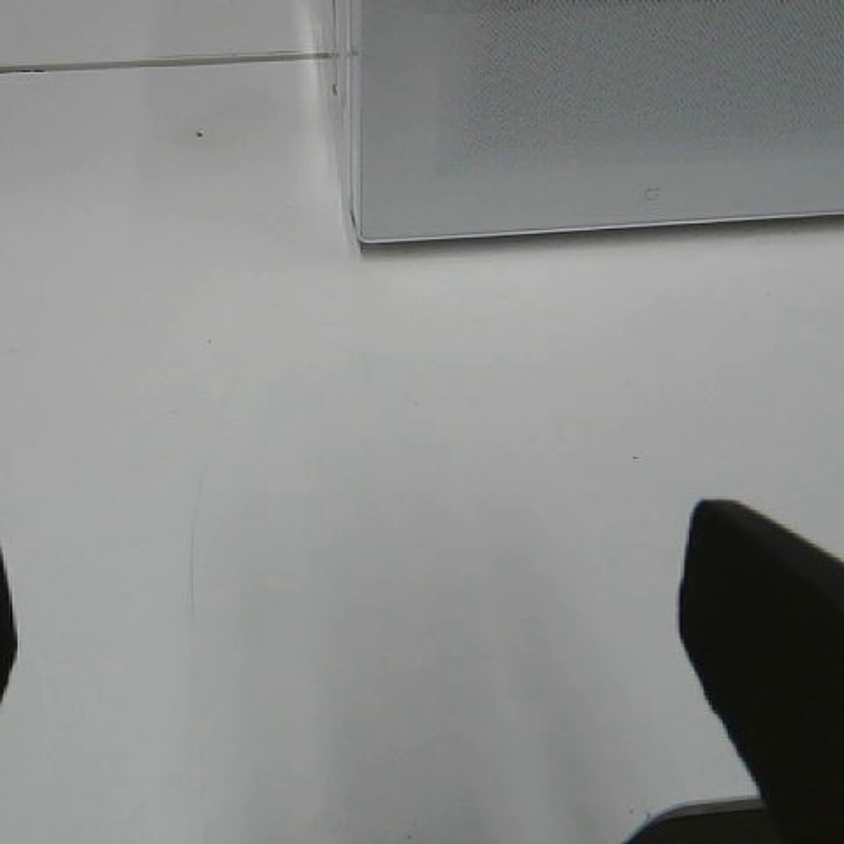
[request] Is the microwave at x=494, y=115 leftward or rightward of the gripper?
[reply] right
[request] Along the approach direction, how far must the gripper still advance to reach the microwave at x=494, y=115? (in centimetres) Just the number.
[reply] 39.6
